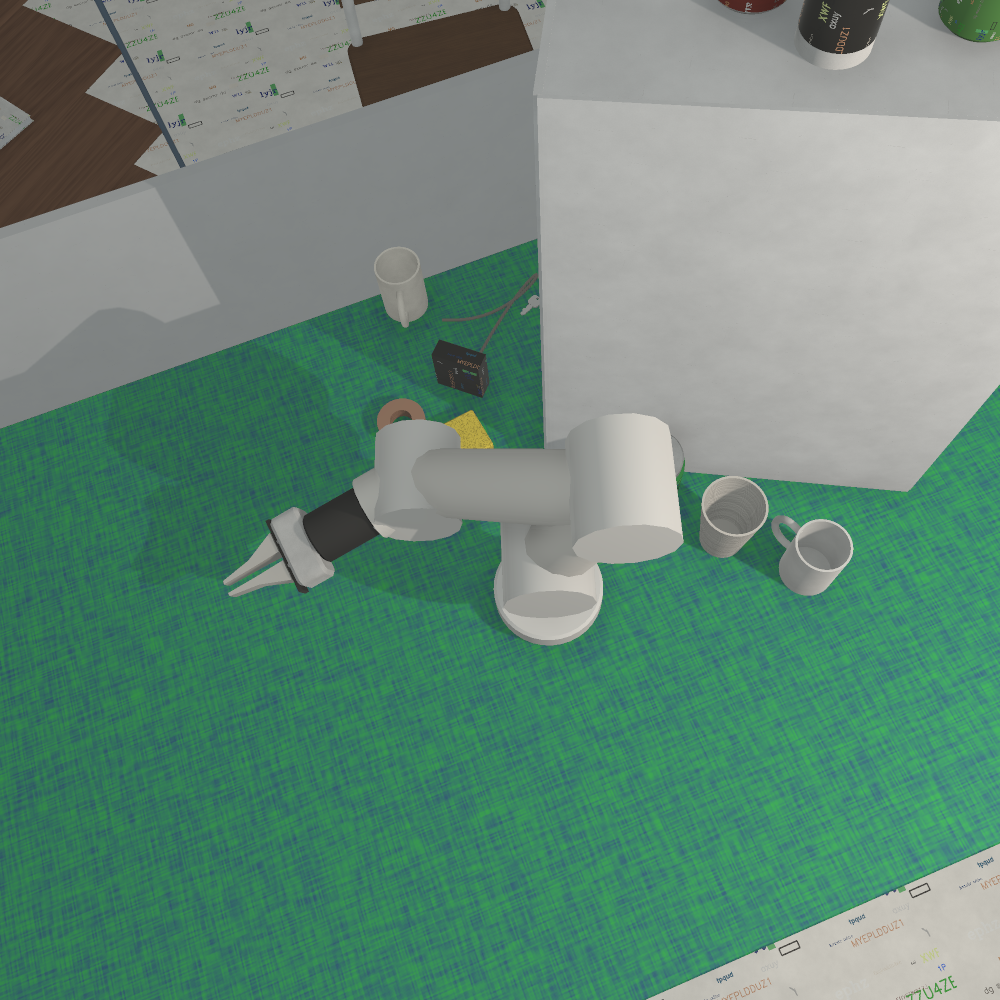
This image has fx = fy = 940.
How far apart are the cup located at (731, 515) and the mug located at (817, 550) in real space, point to point in cm? Digits only. 12
Compute the depth of the cup located at (731, 515) in camera coordinates. Use cm. Digits only. 128
What's the range from the camera to the box located at (461, 368) in cm? Digits only. 133
Checking: how far is the point at (106, 357) from my camera right now in cm? Digits only. 165
Can you tell if the mug located at (817, 550) is more than 86 cm away from the camera? Write 1 for yes and 0 for no. 1
